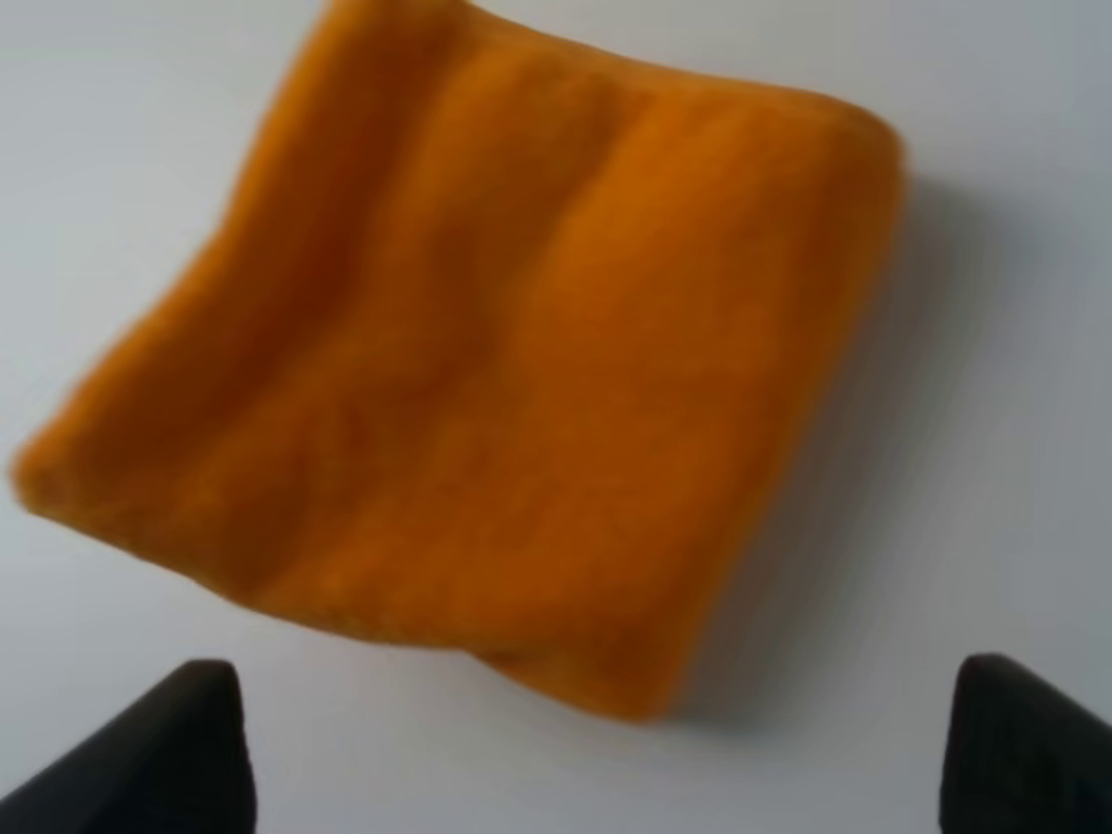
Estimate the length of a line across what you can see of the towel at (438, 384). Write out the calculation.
Actual size: about 17.3 cm
Endpoints: (329, 630), (589, 50)
Size in pixels = sqrt((589 - 329)^2 + (630 - 50)^2) = 636 px
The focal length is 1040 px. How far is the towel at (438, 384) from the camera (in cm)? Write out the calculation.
Depth = focal length * actual size / size in pixels = 1040 * 17.3 / 636 = 28.3 cm
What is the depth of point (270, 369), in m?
0.282
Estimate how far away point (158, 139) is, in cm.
39.9
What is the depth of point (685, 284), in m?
0.263
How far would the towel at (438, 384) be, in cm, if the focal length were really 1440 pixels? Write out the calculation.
Depth = focal length * actual size / size in pixels = 1440 * 17.3 / 636 = 39.2 cm
